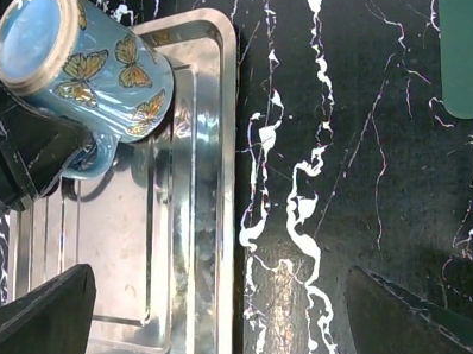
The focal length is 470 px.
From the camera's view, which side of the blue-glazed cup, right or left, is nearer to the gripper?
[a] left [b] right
b

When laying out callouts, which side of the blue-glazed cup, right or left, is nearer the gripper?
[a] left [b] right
b

